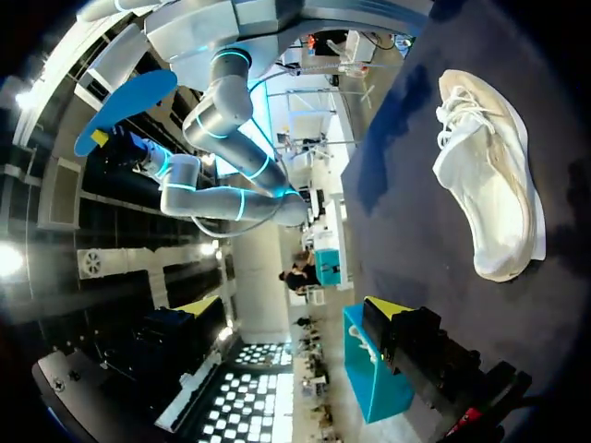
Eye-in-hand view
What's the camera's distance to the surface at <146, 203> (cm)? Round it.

404 cm

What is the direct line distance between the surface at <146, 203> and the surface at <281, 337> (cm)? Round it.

668 cm

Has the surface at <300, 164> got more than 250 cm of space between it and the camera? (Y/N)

Y

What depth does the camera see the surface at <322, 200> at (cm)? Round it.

493 cm

